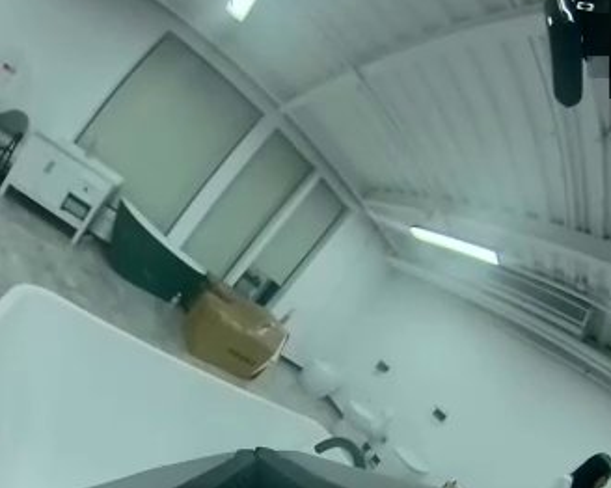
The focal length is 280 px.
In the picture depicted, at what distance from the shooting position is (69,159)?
90.09 inches

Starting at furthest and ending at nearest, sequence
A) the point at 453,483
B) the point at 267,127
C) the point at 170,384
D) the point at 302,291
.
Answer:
the point at 302,291, the point at 267,127, the point at 453,483, the point at 170,384

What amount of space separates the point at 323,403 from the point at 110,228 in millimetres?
4002

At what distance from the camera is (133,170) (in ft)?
10.40

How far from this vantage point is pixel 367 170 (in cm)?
411.9

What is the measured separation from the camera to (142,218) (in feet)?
9.37

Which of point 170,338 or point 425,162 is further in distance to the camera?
point 425,162

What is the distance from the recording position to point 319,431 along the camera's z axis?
1265 millimetres

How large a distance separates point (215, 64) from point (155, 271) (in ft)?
9.11

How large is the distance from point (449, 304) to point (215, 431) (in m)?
4.25

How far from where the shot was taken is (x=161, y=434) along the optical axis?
0.76 m

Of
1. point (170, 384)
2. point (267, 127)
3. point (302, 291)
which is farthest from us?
point (302, 291)

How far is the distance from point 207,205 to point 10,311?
3302mm

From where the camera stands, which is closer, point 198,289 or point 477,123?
point 477,123

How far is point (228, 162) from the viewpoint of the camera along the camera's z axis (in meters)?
3.68

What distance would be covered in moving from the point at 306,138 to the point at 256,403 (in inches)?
149.06

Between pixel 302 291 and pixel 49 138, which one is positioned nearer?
pixel 49 138

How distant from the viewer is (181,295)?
3.00 metres

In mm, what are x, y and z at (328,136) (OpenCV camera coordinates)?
(342, -1479, 3992)

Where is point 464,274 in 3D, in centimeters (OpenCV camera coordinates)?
(237.0, 36.9, 408.2)

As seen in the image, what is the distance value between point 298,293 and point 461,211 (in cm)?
256.0

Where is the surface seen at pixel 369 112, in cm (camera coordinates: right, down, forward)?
(70.3, -140.5, 305.7)

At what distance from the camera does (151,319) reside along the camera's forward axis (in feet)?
7.45
